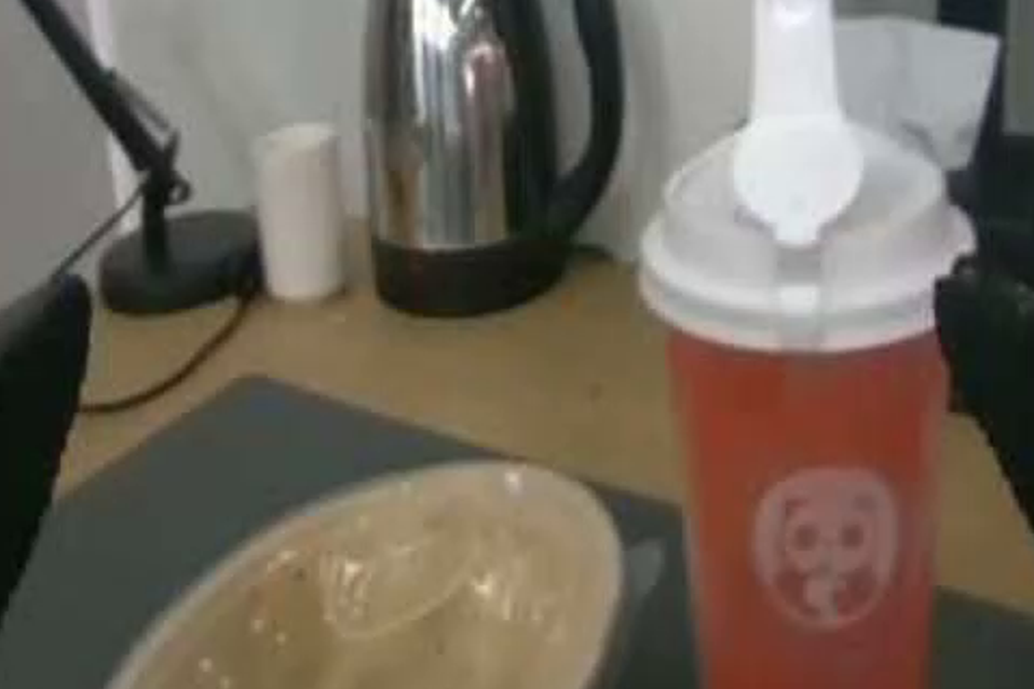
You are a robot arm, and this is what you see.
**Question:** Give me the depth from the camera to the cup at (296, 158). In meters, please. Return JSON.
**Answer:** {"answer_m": 0.810}

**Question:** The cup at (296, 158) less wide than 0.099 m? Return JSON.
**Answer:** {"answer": true}

